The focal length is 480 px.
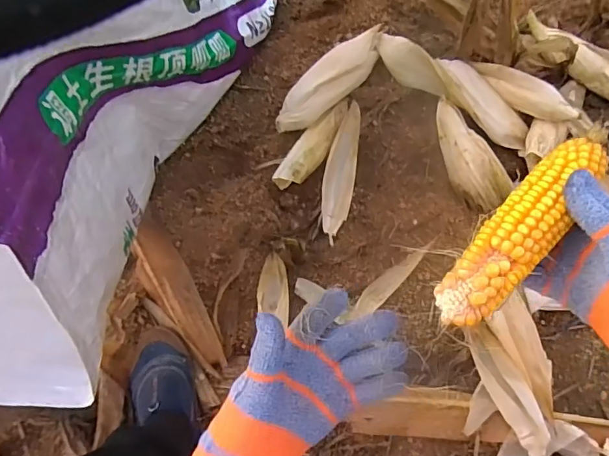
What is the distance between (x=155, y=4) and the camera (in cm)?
63.0

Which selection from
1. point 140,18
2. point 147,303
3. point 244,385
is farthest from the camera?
point 147,303

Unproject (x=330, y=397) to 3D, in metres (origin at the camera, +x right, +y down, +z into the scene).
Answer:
(0.021, 0.129, 0.360)

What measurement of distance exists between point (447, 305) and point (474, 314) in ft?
0.053

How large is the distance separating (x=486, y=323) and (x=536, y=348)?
0.074 m

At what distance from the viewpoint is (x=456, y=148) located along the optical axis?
795mm

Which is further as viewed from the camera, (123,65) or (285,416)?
(123,65)

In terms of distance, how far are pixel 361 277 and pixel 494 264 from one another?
488mm

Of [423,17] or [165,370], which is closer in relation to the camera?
[165,370]

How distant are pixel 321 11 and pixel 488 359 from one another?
709 mm

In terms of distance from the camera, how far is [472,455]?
2.040 feet

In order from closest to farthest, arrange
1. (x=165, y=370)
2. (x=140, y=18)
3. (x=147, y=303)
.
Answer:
1. (x=140, y=18)
2. (x=165, y=370)
3. (x=147, y=303)

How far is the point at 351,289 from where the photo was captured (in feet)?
2.443

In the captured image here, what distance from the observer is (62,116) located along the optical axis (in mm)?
565

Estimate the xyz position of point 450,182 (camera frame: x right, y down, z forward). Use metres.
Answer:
(0.249, -0.077, 0.785)

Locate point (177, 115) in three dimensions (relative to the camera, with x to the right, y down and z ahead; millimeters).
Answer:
(-197, -179, 797)

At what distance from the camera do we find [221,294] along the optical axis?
76.3 centimetres

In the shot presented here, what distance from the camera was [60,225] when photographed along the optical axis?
488 millimetres

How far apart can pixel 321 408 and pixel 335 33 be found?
0.718 m

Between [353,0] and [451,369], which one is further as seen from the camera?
[353,0]

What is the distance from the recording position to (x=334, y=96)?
2.706 ft

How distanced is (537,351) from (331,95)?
521 millimetres

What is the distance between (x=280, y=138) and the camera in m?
0.855
